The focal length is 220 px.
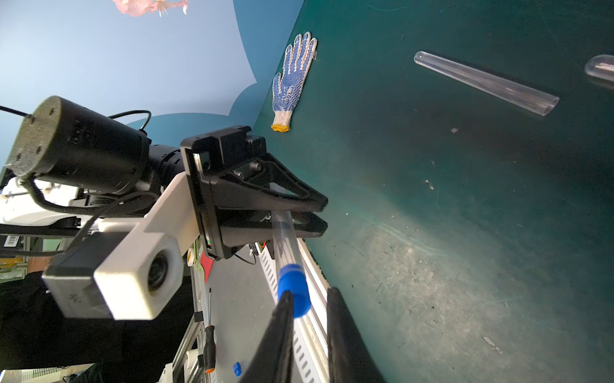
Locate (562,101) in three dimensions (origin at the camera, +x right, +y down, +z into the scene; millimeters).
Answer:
(212, -70, 179)

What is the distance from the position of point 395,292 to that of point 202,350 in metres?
0.65

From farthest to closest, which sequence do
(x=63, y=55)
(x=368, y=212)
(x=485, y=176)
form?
1. (x=63, y=55)
2. (x=368, y=212)
3. (x=485, y=176)

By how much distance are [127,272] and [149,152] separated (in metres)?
0.13

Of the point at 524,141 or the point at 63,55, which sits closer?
the point at 524,141

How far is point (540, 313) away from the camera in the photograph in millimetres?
178

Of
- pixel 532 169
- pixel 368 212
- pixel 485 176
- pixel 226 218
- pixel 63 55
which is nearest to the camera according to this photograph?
pixel 226 218

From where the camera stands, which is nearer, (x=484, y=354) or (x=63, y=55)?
(x=484, y=354)

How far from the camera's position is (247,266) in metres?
0.55

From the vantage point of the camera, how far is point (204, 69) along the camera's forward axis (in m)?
0.56

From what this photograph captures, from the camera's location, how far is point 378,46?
0.33 m

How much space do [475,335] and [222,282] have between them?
2.013ft

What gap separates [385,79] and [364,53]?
72mm

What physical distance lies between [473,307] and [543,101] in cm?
18.1

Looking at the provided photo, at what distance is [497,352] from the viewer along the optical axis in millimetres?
194

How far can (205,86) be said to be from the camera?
589 millimetres

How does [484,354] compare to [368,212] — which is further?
[368,212]

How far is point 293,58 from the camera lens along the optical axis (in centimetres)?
51.5

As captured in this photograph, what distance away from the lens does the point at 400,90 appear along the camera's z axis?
0.29m

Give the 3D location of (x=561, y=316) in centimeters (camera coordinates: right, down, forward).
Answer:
(18.9, 8.7, 17.0)

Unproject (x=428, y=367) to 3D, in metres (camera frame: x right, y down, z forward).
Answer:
(0.122, 0.164, 0.232)

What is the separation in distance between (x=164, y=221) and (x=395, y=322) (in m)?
0.26

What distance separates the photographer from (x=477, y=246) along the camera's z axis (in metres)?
0.21
